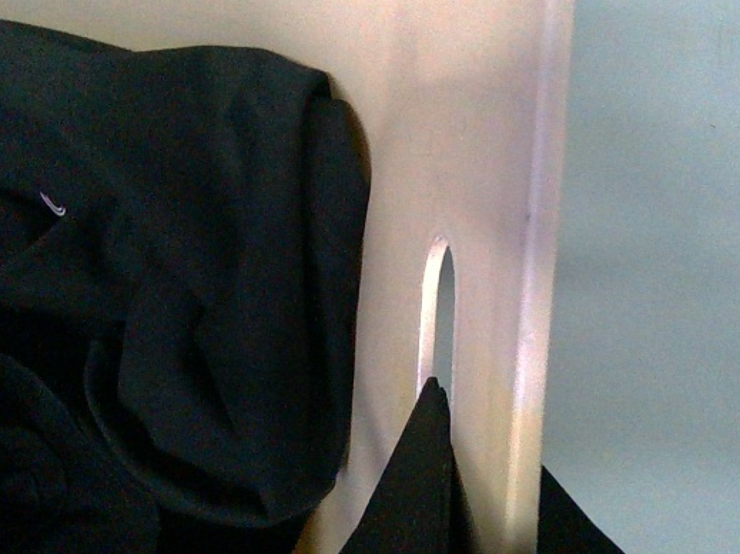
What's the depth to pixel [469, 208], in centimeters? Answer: Its depth is about 8.4 cm.
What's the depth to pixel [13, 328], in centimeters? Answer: Its depth is about 21.6 cm.
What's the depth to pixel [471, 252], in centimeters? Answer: Its depth is about 8.3 cm.
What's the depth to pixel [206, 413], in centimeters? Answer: Its depth is about 17.7 cm.
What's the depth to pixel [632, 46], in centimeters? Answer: Its depth is about 29.8 cm.
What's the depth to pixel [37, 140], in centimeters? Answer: Its depth is about 19.3 cm.
